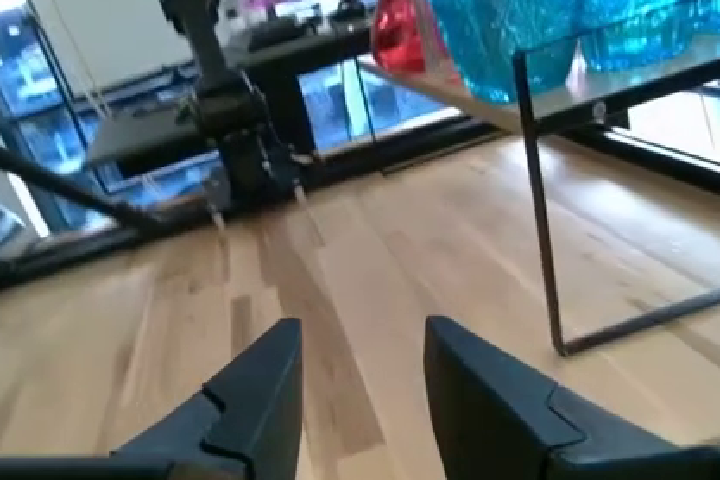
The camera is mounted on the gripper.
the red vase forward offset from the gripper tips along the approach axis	40.7 cm
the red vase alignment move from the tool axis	right: 5.9 cm / up: 5.2 cm
